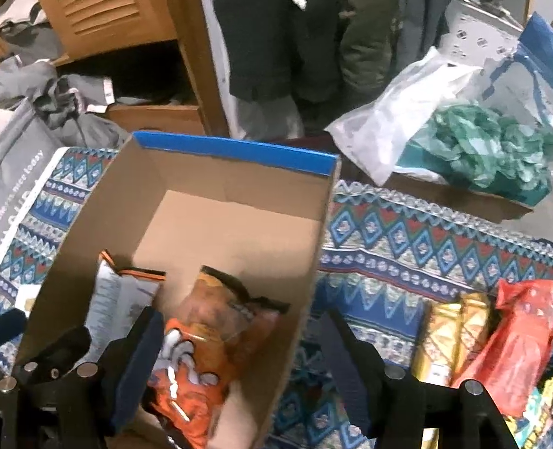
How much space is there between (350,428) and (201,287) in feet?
0.642

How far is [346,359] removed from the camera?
0.083 metres

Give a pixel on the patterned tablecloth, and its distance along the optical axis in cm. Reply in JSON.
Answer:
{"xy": [418, 256], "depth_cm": 30.6}

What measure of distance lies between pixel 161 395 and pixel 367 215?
0.275 metres

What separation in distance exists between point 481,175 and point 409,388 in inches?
15.12

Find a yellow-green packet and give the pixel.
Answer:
(546, 412)

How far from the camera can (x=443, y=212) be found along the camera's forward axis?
32.1 centimetres

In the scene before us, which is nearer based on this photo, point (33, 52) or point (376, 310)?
point (376, 310)

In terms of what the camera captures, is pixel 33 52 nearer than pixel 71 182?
No

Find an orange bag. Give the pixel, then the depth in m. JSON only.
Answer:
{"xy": [201, 350], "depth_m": 0.214}

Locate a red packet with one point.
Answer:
[522, 336]

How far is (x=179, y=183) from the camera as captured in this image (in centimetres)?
35.7

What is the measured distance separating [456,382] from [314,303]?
0.565 ft

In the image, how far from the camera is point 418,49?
365 millimetres

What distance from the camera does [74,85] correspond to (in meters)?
0.690

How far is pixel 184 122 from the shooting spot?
2.470ft

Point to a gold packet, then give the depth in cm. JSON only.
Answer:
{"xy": [456, 336], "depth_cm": 23.8}

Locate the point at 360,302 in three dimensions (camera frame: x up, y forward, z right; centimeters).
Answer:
(-7.6, 27.3, 8.4)

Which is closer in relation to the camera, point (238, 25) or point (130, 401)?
point (130, 401)

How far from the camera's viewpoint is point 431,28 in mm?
332

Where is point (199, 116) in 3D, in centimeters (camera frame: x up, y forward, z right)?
(29.0, 72.0, -19.8)

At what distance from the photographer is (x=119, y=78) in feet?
2.583
